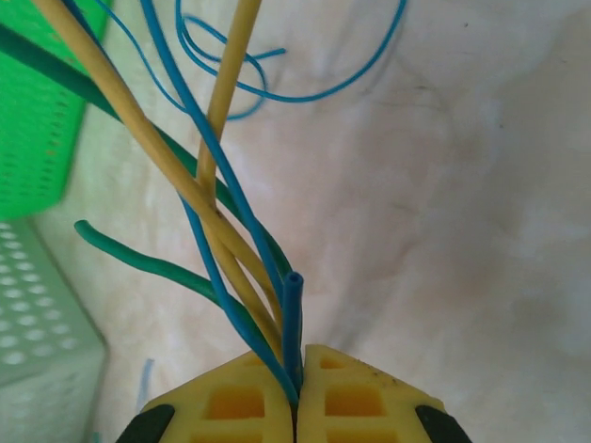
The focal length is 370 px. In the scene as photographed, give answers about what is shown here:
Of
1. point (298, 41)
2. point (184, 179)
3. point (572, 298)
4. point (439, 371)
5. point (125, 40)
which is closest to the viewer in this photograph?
point (184, 179)

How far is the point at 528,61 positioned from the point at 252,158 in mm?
104

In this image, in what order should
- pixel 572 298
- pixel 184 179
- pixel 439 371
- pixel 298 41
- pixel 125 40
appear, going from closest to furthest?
1. pixel 184 179
2. pixel 572 298
3. pixel 439 371
4. pixel 298 41
5. pixel 125 40

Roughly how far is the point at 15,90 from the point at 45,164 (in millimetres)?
58

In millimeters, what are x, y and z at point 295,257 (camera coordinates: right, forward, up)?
(0, 150, -14)

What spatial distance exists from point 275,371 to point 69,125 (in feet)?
0.815

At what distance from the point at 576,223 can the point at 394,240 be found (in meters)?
0.049

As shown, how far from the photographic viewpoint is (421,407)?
6.2cm

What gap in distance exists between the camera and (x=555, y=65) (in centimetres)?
9.4

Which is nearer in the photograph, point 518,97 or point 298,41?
point 518,97

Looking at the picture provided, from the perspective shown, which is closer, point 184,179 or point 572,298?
point 184,179

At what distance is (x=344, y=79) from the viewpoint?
13.1cm

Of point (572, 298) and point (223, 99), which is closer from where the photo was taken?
point (223, 99)

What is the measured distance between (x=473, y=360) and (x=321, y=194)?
0.245 feet

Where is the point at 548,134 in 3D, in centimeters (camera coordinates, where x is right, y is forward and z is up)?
(6.6, 9.6, 2.3)

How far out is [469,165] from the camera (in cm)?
10.8

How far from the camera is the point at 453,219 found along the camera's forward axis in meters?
0.112

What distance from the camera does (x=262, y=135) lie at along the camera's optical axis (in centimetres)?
15.7

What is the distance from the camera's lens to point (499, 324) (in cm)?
10.6

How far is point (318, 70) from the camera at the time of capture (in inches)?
5.43

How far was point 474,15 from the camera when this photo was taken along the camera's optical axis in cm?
10.5

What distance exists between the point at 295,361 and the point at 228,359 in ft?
0.398

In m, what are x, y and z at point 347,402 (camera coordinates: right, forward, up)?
(0.010, 0.071, -0.035)
